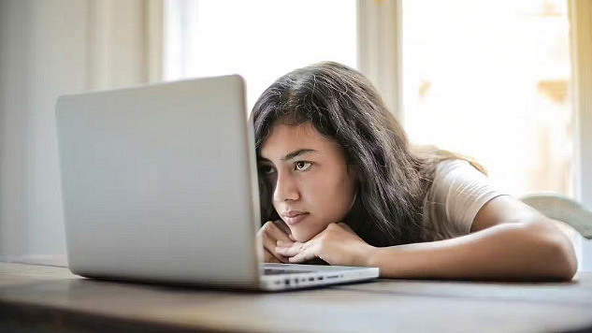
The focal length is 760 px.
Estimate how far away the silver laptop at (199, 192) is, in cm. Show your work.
Opposite edges: (69, 267), (378, 269)
True size ≈ 34.6 cm
Size in the image = √((378 - 69)² + (269 - 267)²) = 309 px
Depth = focal length · true size / size in the image = 760 · 34.6 / 309 = 85.1 cm
